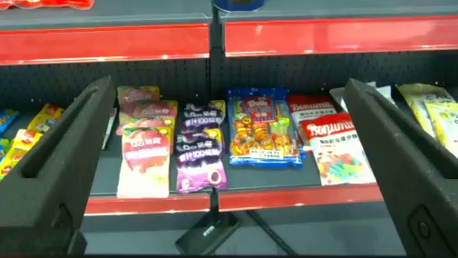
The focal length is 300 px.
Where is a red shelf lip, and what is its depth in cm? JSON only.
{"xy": [161, 42], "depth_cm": 34.5}
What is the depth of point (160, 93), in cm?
81.7
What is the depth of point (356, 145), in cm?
67.5
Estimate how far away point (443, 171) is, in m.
0.09
